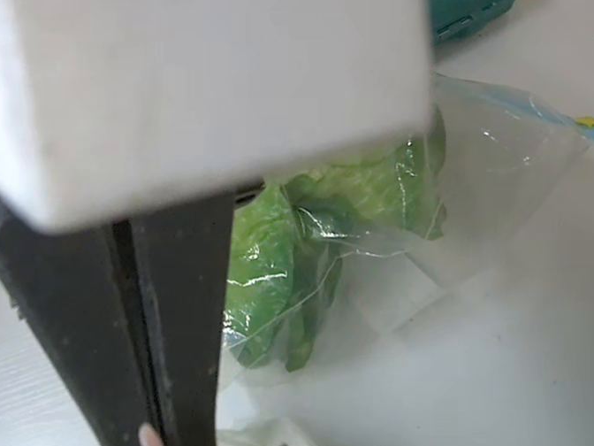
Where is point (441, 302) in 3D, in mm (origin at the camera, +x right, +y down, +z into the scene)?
(99, 51, 464)

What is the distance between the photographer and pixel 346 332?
453 millimetres

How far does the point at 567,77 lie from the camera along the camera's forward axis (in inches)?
22.21

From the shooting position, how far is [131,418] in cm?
11.0

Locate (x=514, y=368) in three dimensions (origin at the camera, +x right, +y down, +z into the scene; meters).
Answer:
(0.140, 0.088, 0.442)

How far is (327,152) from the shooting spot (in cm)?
5.0

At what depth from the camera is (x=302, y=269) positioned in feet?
1.250

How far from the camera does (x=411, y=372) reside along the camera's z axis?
440 millimetres

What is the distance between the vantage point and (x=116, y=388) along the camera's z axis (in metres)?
0.108

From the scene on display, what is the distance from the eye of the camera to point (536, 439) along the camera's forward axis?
1.375ft

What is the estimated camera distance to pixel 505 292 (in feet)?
1.536
